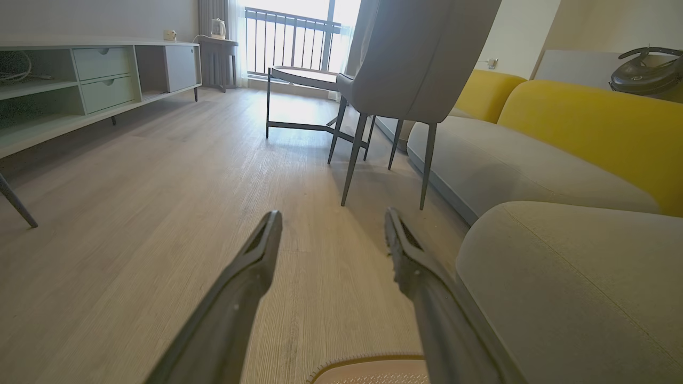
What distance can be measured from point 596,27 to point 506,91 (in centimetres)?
89.5

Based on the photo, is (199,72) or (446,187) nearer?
(446,187)

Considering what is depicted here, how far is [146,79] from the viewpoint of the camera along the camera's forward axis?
73.69 inches

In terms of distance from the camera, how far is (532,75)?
2.018 m

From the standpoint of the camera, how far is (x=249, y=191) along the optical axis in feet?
3.885

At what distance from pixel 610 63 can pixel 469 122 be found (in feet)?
3.369

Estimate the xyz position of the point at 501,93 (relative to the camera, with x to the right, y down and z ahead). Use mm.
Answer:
(1158, -636, 1844)

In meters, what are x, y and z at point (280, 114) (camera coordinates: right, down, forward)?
(-0.550, -0.623, 2.403)

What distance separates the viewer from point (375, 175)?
5.036 feet

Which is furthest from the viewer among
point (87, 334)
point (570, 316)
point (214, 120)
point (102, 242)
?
point (214, 120)

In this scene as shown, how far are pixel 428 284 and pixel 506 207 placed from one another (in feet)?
2.275

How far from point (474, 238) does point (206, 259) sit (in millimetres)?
775

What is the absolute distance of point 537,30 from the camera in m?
1.989

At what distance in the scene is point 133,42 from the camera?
57.97 inches

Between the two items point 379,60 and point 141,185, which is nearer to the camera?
point 379,60

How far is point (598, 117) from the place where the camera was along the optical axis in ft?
4.020

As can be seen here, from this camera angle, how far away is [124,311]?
0.606 metres

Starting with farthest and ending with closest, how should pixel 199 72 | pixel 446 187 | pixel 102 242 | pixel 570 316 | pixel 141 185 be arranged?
pixel 199 72 > pixel 446 187 > pixel 141 185 > pixel 102 242 > pixel 570 316

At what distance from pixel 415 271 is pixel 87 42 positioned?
1.772 metres

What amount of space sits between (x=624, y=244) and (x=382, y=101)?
0.792m

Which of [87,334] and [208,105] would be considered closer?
[87,334]

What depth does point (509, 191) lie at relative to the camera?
911 millimetres

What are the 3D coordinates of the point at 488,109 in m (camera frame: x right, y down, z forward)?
(1.087, -0.538, 1.894)
